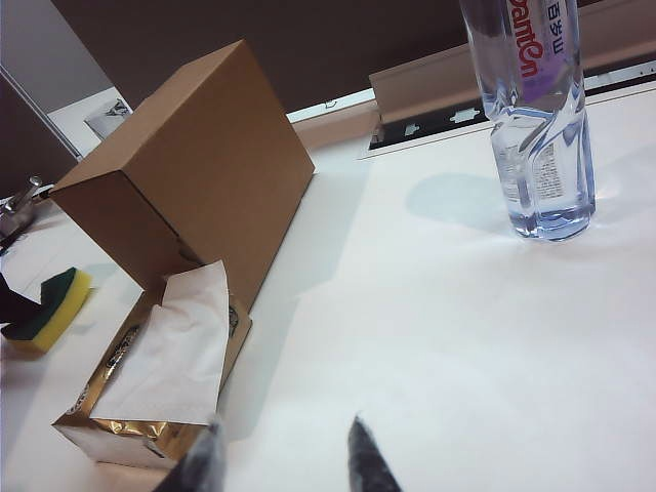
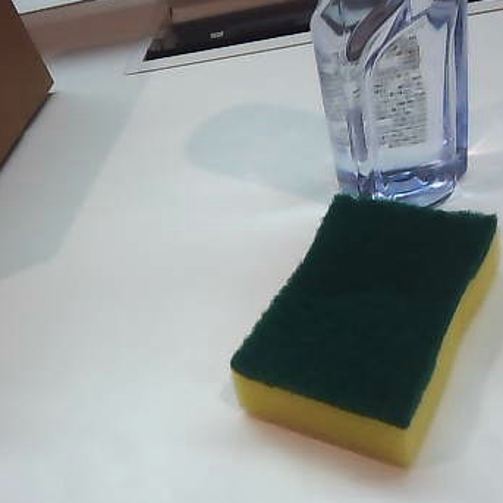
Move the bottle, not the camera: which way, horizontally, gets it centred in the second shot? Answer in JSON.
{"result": "left"}
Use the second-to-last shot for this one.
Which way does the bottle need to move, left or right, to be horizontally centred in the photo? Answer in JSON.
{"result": "left"}
